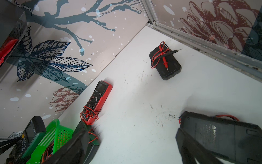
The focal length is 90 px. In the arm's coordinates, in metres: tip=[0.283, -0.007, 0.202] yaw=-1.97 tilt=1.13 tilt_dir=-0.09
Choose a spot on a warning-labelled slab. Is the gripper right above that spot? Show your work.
Warning-labelled slab: at (221, 135)
Where the gripper would land: (173, 141)
Gap right in the image ≈ 0.092 m
Gap up in the image ≈ 0.007 m
Image right, in the arm's axes = (cos(yaw), sin(yaw)) = (cos(-1.97), sin(-1.97)) = (-0.389, -0.921)
Image up, in the arm's axes = (-sin(yaw), cos(yaw)) = (0.921, -0.389)
Move = gap right × image right + gap up × image up = 0.092 × (-0.389, -0.921) + 0.007 × (0.921, -0.389) = (-0.029, -0.087) m
Target = tip + move = (0.283, -0.007) + (-0.029, -0.087) = (0.254, -0.094) m
Distance to move = √((-0.029)² + (-0.087)²) = 0.092 m
Lined up (within 0.02 m)? 0.092 ≥ 0.02, so no
